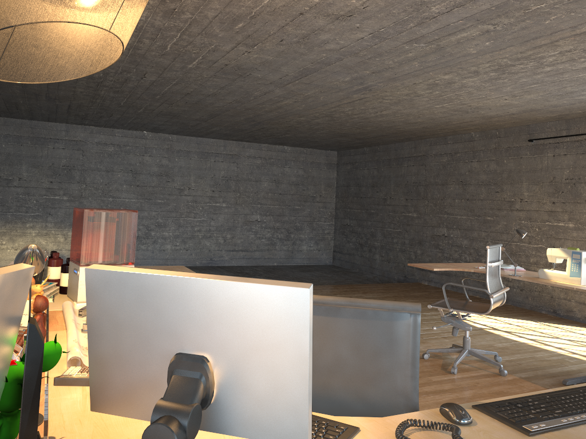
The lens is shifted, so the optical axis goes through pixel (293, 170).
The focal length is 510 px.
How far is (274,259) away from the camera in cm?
1087

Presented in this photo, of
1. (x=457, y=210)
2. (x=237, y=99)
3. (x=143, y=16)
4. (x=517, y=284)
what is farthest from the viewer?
(x=457, y=210)

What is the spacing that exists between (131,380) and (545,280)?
4009mm

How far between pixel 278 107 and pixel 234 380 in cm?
580

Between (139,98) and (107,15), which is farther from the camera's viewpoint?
(139,98)

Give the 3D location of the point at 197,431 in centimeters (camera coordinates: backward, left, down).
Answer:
(-93, 18, 48)

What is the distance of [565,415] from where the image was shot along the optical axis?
1346 mm

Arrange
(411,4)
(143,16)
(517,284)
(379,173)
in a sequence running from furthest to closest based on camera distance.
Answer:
(379,173), (517,284), (143,16), (411,4)

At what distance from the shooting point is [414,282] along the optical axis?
28.8ft

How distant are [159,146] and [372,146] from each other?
13.9ft

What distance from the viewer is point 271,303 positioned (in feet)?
3.05

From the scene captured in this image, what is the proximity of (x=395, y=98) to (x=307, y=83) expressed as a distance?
1137 mm

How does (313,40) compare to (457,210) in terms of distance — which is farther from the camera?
(457,210)

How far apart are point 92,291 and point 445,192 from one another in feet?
25.9

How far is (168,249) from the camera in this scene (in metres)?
9.91

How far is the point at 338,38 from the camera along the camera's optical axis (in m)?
3.76

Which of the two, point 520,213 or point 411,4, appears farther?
point 520,213

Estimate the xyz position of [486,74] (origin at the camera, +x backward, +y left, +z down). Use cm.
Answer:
(-456, -174, -87)

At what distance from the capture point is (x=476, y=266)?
16.3 feet

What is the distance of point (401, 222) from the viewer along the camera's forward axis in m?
9.36

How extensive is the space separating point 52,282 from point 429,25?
2.84 metres

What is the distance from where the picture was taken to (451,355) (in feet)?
14.6

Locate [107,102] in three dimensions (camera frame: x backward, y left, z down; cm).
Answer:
(-686, 251, -92)
